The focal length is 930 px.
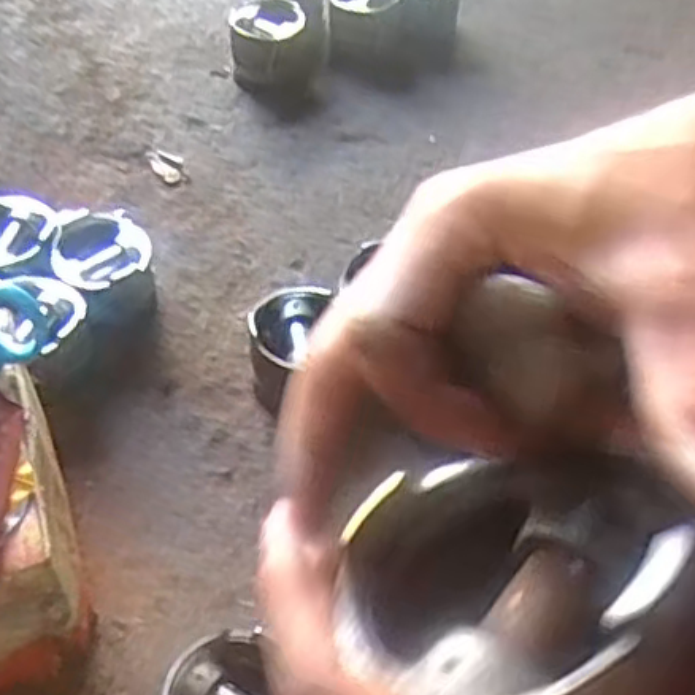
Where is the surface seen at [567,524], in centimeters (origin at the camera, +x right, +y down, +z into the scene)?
(6.0, 4.8, 26.2)

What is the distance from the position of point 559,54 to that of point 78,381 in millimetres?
791

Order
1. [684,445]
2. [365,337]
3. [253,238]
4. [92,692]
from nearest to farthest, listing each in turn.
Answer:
[684,445]
[365,337]
[92,692]
[253,238]

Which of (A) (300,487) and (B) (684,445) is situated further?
(A) (300,487)

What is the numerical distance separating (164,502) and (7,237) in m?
0.304

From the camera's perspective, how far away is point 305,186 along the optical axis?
1060mm

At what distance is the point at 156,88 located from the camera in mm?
1162

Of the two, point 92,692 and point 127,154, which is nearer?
point 92,692

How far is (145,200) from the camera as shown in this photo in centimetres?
102.5

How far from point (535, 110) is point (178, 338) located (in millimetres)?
576

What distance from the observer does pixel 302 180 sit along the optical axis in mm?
1065

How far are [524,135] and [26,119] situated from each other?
2.019 feet

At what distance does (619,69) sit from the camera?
4.096 ft

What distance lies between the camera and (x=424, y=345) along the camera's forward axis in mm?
231

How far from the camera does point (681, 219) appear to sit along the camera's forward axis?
0.780 feet

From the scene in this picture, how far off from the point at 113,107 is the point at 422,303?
99.3 cm

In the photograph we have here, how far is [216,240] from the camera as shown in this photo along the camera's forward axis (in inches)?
39.27

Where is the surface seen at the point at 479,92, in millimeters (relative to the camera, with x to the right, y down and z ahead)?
(168, -325, 1191)

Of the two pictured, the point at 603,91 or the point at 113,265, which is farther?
the point at 603,91

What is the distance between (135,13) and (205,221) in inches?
17.14

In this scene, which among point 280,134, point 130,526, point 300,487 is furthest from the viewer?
point 280,134

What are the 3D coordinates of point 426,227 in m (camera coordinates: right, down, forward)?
(0.020, -0.031, 0.239)

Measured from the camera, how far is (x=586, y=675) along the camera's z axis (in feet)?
0.669
